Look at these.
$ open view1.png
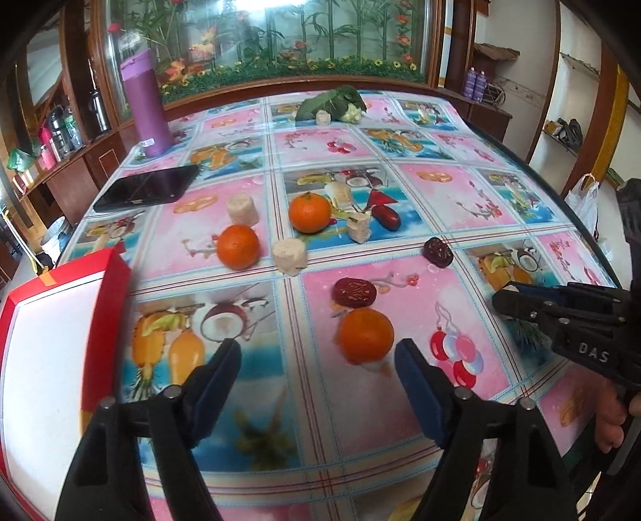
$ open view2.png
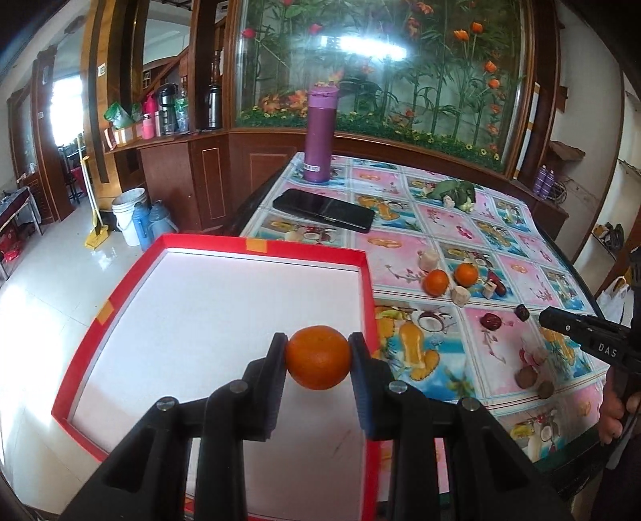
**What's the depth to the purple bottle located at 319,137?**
The camera depth at the purple bottle located at 319,137 is 467 mm.

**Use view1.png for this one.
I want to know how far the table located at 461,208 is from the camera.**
The table located at 461,208 has a depth from the camera of 233 mm.

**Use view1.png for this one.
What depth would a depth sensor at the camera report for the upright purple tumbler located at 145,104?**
The camera sees the upright purple tumbler located at 145,104 at a depth of 274 mm.

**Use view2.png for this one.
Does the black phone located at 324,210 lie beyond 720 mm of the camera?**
no

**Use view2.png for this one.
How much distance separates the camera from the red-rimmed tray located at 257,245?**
The distance between the lens and the red-rimmed tray located at 257,245 is 277 mm.

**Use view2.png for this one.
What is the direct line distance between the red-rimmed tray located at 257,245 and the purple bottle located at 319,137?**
The straight-line distance between the red-rimmed tray located at 257,245 and the purple bottle located at 319,137 is 332 mm.

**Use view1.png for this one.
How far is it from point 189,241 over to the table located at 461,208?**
A string stretched from point 189,241 to the table located at 461,208 would measure 284 mm.

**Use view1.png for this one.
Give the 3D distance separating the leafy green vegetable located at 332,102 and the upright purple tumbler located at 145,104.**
The leafy green vegetable located at 332,102 and the upright purple tumbler located at 145,104 sit about 343 mm from each other.

